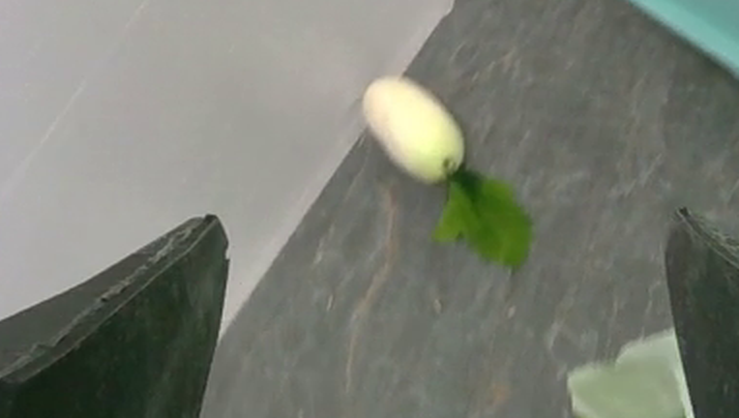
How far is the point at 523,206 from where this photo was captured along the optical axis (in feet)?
2.110

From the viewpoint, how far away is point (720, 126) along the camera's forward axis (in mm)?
570

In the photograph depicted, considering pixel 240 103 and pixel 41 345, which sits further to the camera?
pixel 240 103

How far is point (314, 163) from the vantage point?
777 mm

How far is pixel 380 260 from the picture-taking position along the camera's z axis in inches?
27.82

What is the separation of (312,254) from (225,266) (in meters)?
0.602

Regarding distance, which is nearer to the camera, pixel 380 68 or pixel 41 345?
pixel 41 345

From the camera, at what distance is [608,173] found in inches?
24.04

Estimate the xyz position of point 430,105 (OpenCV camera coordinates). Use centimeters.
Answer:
(5.2, -8.7, 69.1)

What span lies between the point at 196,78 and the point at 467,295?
0.896ft

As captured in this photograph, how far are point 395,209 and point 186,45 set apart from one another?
0.711 ft

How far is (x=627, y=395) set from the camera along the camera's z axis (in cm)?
31.1

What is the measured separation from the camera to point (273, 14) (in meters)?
0.691

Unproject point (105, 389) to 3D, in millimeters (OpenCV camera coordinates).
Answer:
(-30, 21, 102)

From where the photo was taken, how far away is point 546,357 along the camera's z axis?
583mm

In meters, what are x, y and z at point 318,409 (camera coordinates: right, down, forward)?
(-0.038, 0.156, 0.683)

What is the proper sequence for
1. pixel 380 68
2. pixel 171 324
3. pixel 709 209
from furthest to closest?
pixel 380 68, pixel 709 209, pixel 171 324

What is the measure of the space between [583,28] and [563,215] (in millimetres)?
170

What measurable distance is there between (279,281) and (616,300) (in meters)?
0.316

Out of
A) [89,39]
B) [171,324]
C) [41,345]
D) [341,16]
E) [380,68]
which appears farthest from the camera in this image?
[380,68]

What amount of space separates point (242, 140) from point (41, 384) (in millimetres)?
644

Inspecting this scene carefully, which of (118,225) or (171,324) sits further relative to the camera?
(118,225)

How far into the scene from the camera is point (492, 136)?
2.261 ft
